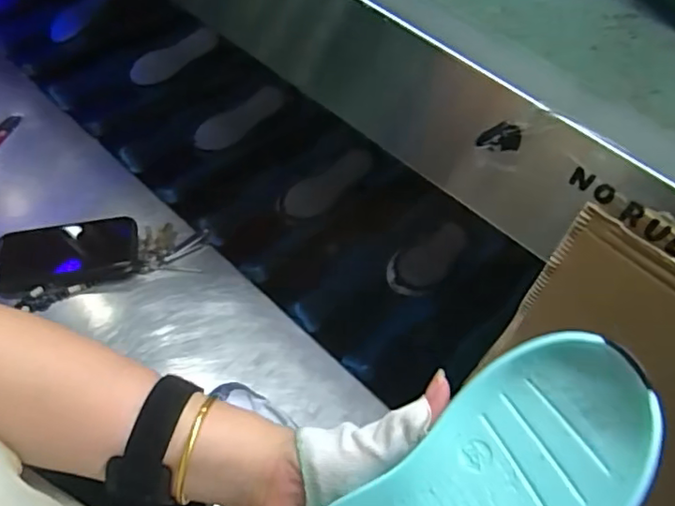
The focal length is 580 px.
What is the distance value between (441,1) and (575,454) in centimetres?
28.0

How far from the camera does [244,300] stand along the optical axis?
2.289ft

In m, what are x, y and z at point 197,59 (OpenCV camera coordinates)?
(-0.242, -0.333, 0.990)

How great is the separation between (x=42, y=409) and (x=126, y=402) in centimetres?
4.1

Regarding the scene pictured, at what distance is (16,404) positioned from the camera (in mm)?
294

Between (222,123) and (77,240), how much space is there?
319mm

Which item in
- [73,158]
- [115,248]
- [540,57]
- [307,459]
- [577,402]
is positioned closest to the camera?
[577,402]

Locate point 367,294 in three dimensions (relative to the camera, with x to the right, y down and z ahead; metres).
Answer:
(0.037, 0.053, 0.736)

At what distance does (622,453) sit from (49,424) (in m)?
0.273

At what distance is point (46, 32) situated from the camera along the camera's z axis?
1.059 meters

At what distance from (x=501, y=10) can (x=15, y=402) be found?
36.5cm

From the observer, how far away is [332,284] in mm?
749

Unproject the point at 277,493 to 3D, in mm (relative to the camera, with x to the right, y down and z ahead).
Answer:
(-32, 125, 300)

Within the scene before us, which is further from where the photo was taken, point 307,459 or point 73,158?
point 73,158

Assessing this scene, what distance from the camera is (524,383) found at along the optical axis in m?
0.269

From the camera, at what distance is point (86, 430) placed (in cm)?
30.2

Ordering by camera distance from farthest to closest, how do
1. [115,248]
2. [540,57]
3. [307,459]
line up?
[115,248]
[540,57]
[307,459]

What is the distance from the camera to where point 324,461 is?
290mm

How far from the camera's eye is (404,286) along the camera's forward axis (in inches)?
28.65

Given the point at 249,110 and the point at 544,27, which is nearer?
the point at 544,27

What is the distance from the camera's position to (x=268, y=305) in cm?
69.6

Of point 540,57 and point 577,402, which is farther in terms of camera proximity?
point 540,57

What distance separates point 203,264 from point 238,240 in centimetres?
9.1
